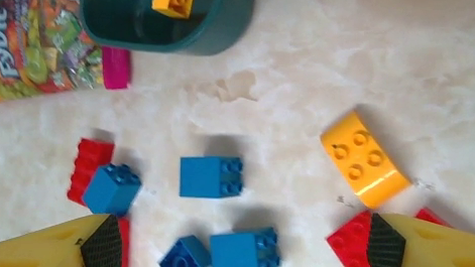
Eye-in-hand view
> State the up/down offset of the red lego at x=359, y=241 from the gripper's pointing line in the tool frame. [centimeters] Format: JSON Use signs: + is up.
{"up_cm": -13}
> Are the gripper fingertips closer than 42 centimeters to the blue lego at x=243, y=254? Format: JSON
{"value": true}
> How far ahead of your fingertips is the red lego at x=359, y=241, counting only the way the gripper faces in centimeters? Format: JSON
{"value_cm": 12}
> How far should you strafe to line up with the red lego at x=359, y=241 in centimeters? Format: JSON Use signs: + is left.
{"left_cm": -7}
